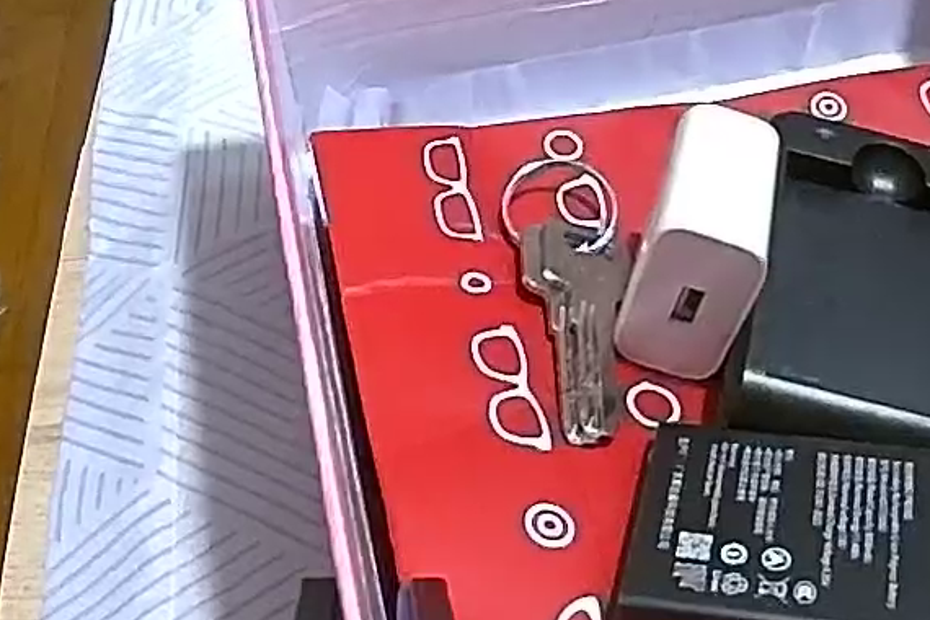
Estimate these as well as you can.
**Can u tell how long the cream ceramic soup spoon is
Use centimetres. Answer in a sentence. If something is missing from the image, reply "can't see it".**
can't see it

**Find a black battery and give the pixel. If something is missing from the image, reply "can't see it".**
<788, 540>

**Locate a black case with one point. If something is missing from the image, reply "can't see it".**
<876, 310>

